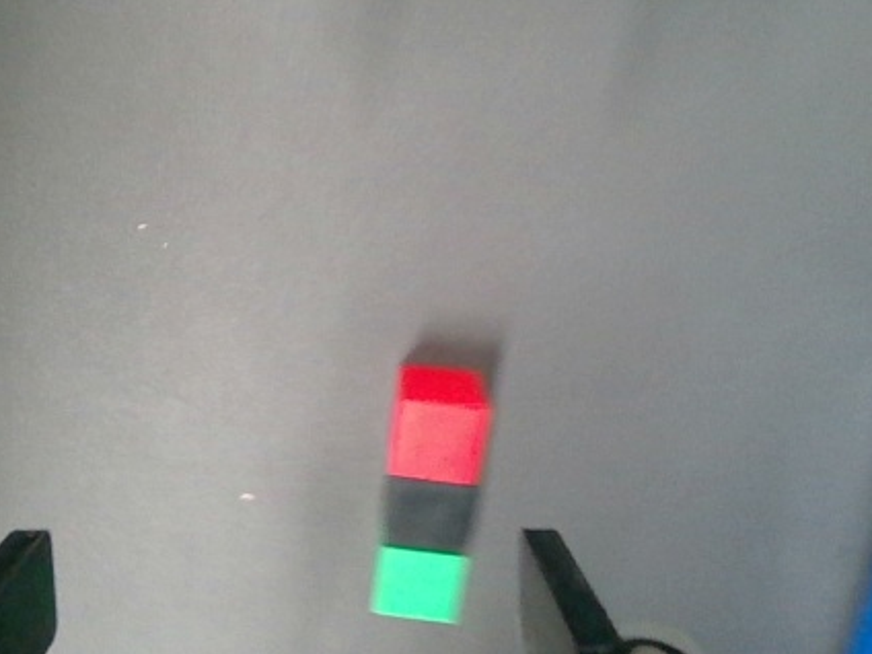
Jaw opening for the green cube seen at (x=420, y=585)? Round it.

~4 cm

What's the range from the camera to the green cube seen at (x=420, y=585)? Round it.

~34 cm

